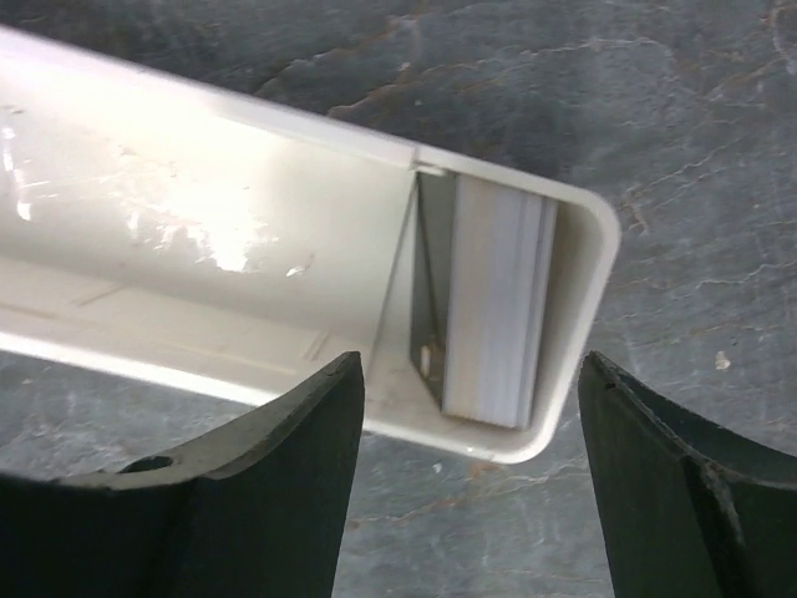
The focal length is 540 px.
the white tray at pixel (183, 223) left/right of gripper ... left
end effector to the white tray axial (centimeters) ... 8.2
